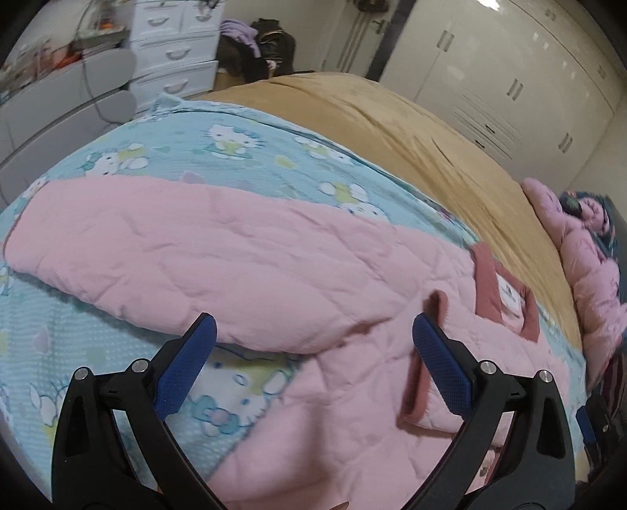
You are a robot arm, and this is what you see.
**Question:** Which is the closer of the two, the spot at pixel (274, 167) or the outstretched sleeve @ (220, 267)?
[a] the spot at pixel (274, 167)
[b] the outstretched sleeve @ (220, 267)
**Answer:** [b]

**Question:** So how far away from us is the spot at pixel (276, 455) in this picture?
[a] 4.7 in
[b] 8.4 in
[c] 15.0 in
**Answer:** [a]

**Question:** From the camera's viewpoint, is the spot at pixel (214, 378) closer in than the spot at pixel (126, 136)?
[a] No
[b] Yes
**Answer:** [b]

